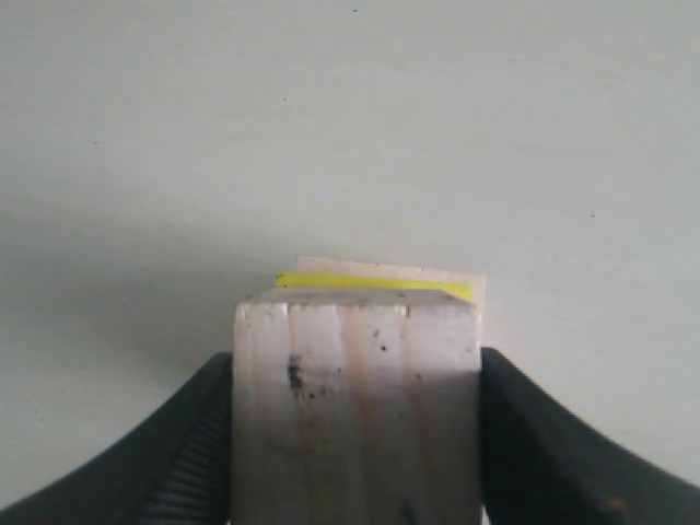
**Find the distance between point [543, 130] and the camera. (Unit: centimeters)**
31.0 centimeters

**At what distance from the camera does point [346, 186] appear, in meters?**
0.318 meters

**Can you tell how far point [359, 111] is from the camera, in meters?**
0.326 meters

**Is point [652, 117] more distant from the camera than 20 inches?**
no

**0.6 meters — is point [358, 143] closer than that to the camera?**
yes

